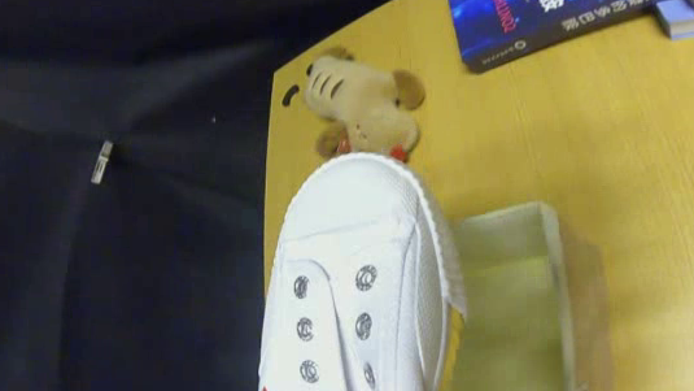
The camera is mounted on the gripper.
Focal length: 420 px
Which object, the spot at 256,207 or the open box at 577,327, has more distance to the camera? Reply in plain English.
The spot at 256,207 is further away.

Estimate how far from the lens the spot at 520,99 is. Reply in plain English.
That's 44.5 centimetres.

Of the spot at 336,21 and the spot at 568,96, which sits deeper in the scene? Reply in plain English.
I'd go with the spot at 336,21.

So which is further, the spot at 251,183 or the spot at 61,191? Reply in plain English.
My answer is the spot at 251,183.

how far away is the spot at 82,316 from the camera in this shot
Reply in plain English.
It's 73.1 centimetres away.

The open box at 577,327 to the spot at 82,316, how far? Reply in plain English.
Best guess: 89.0 centimetres.

